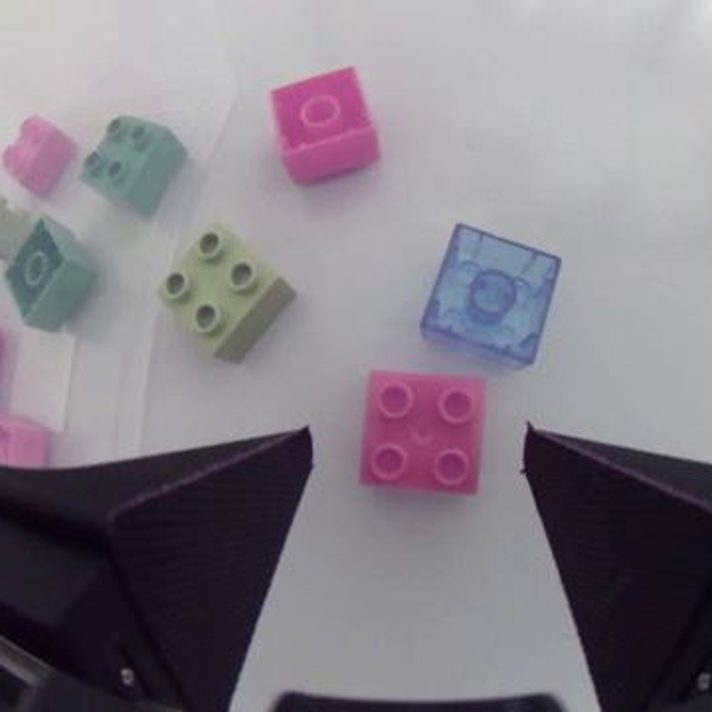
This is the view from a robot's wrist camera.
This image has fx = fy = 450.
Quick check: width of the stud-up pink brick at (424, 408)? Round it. 3 centimeters.
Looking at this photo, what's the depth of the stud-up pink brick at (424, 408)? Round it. 12 centimeters.
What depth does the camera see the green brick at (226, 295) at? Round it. 12 centimeters.
